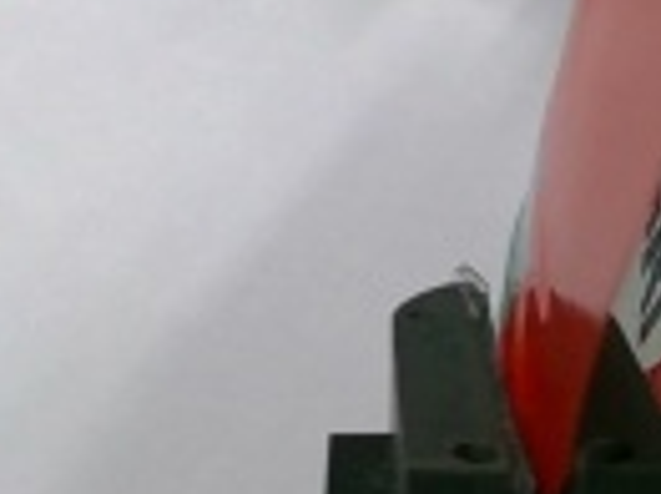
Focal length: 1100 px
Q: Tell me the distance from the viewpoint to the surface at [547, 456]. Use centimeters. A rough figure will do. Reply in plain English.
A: Close to 8 centimetres.
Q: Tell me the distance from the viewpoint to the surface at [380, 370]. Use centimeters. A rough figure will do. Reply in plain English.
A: Close to 30 centimetres.
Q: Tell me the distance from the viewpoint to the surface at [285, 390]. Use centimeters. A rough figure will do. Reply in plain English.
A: Close to 30 centimetres.
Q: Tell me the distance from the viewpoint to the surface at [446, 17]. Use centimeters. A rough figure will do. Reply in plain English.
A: Close to 41 centimetres.
